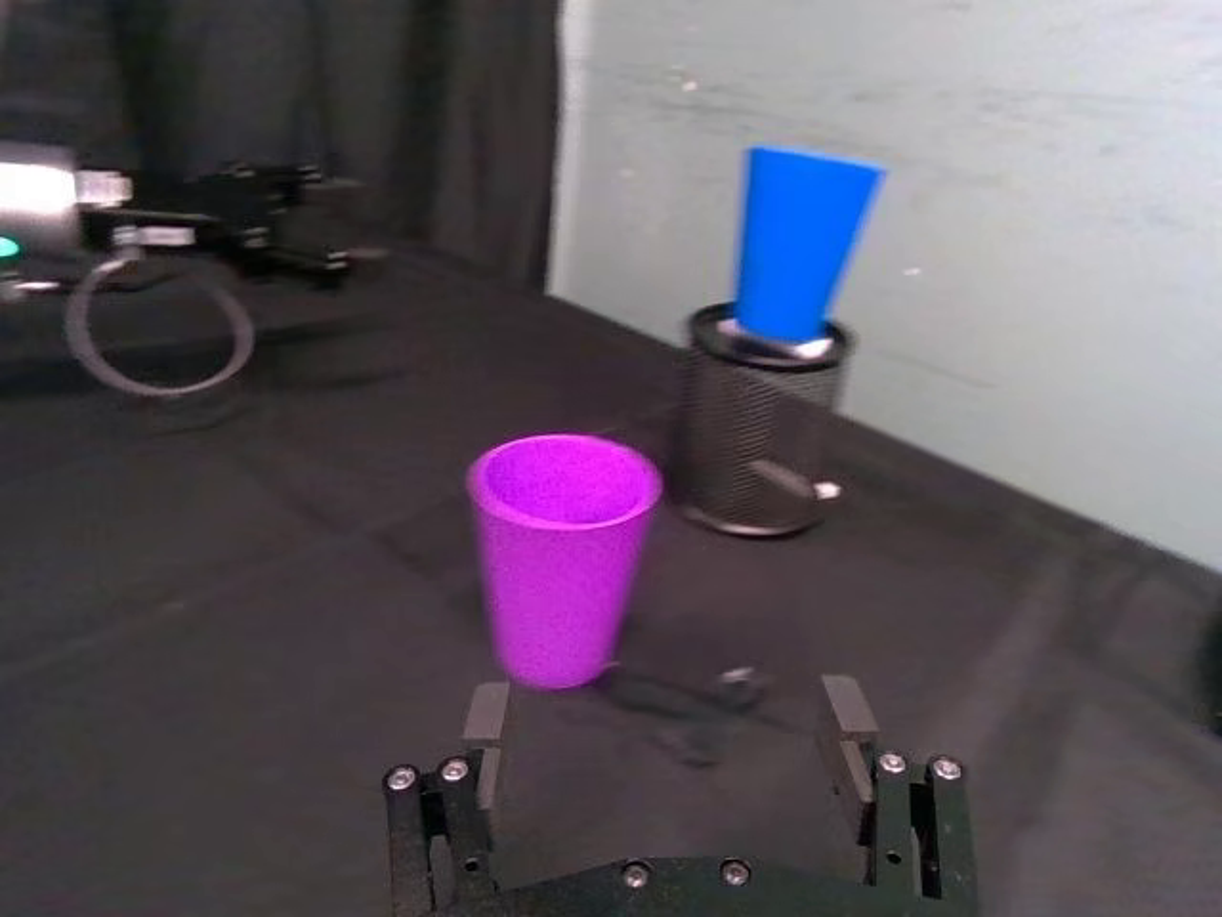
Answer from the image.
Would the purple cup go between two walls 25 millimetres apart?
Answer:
nope
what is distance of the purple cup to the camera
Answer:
about 244 millimetres
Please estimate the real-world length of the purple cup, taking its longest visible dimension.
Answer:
about 97 millimetres
